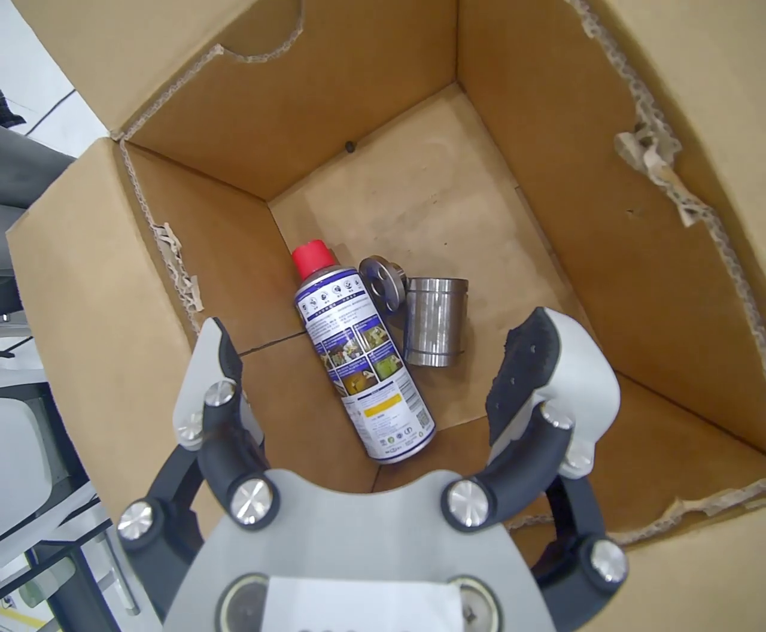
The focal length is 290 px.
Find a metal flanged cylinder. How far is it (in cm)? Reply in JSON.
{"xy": [432, 326], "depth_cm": 22.5}
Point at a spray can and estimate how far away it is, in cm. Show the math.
Position in the image: (359, 353)
Edges: (304, 244), (410, 457)
Size in pixels = √((410 − 304)² + (457 − 244)²) = 238 px
Actual size ≈ 19.4 cm
Distance from the camera = focal length × actual size / size in pixels = 290 × 19.4 / 238 = 23.6 cm
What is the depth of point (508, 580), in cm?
4.8
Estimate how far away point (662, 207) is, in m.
0.111
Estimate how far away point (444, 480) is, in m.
0.061
